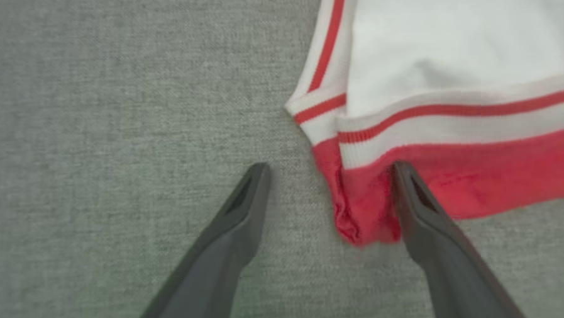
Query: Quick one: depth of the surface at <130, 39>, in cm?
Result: 11 cm
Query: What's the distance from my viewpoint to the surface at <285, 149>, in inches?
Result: 4 in
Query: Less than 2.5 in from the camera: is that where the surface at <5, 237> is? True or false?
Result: false
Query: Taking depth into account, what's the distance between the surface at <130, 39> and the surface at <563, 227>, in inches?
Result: 6 in
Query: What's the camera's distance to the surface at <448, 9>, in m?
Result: 0.10 m
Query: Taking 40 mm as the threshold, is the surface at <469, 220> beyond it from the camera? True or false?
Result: true
